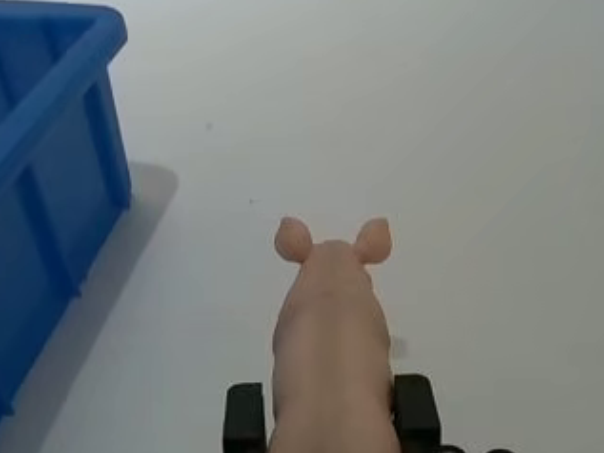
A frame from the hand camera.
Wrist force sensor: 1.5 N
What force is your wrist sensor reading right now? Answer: My wrist force sensor reads 1.5 N.
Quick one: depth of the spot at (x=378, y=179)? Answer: Judging by eye, the spot at (x=378, y=179) is 291 millimetres from the camera.
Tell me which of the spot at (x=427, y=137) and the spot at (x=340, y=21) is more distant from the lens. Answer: Between the spot at (x=427, y=137) and the spot at (x=340, y=21), the object deeper in the scene is the spot at (x=340, y=21).
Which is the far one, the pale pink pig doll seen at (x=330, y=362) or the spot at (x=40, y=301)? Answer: Between the pale pink pig doll seen at (x=330, y=362) and the spot at (x=40, y=301), the more distant from the lens is the spot at (x=40, y=301).
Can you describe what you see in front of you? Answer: A pinkish, animal-shaped toy with two rounded ears sits between my two black gripper fingers at the bottom of the view. On the left is part of a blue plastic bin, casting a soft shadow. Both are on a plain, pale surface with a few small marks.
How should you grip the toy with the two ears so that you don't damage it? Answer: Close the fingers gently on both sides of its body, using only enough force to hold it, and avoid pulling on the ears.
